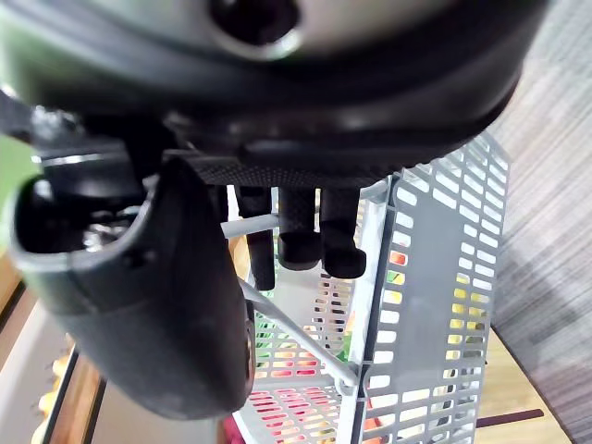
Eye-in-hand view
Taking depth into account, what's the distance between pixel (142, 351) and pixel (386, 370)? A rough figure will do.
It's about 171 millimetres.
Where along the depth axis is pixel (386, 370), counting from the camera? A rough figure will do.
I'd estimate 191 millimetres.
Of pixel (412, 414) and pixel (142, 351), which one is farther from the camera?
Farther: pixel (412, 414)
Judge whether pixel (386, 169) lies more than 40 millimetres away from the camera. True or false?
true
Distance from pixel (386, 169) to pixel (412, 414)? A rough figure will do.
They're about 209 millimetres apart.
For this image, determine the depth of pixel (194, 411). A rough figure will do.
83 millimetres from the camera.
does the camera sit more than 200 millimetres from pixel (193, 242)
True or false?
false
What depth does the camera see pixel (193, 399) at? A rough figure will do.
It's about 78 millimetres away.
